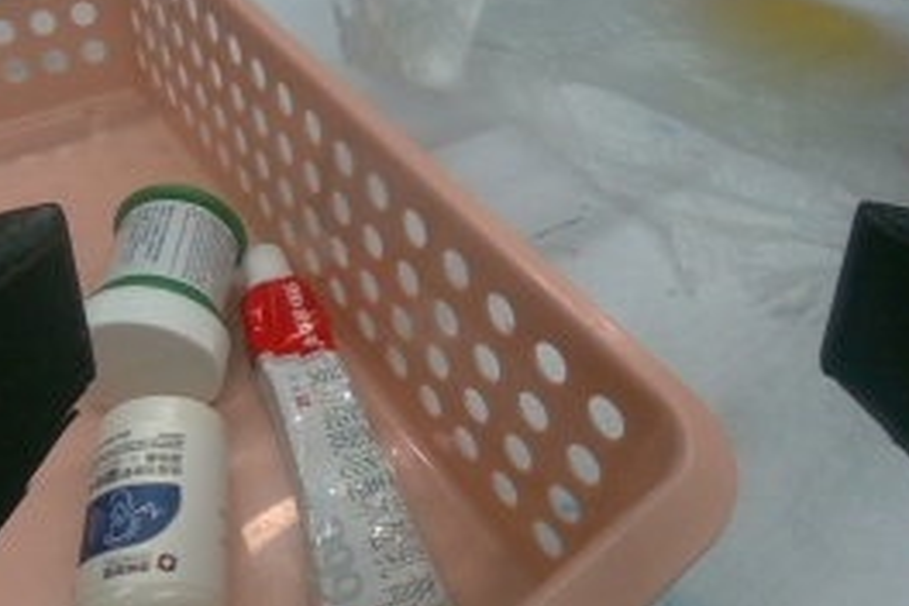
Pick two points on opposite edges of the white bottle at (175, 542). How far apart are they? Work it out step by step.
Actual span ≈ 2.9 cm
Endpoints: (84, 542), (225, 542)
Span in pixels = 225 − 84 = 141 px
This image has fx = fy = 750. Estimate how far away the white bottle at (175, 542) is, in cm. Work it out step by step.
Distance = focal length × actual span / span in pixels = 750 × 2.9 / 141 = 15.4 cm
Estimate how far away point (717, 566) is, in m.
0.190
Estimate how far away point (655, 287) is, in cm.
25.6
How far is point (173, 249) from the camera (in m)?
0.202
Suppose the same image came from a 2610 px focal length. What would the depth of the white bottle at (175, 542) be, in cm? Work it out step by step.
Distance = focal length × actual span / span in pixels = 2610 × 2.9 / 141 = 53.7 cm
